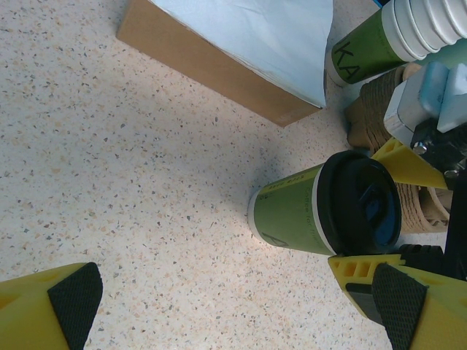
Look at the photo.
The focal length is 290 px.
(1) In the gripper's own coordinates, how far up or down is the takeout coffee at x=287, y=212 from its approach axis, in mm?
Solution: Go 60 millimetres down.
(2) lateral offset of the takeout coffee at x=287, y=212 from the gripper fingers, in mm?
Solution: I'd say 41 millimetres right.
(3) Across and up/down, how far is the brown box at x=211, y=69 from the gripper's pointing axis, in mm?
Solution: It's 25 millimetres left and 40 millimetres up.
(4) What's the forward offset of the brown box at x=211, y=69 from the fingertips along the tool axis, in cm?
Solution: The brown box at x=211, y=69 is 21.3 centimetres ahead.
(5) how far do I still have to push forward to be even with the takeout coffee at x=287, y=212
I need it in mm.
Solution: The takeout coffee at x=287, y=212: 126 millimetres.
